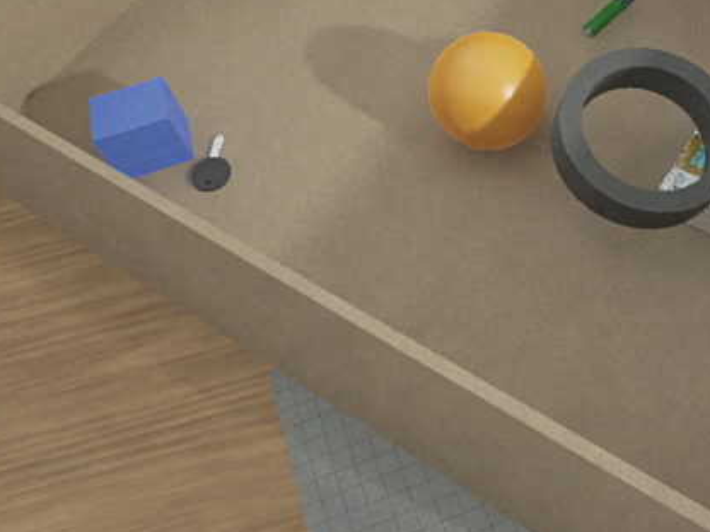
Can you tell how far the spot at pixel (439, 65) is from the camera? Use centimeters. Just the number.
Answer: 51.9
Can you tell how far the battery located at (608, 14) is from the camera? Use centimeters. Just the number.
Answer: 57.8
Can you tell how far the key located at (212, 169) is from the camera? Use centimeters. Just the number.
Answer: 59.6
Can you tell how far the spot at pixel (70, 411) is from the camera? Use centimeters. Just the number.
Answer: 54.0
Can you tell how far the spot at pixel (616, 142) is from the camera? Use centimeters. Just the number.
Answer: 53.8
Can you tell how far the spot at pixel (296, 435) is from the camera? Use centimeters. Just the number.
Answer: 49.8
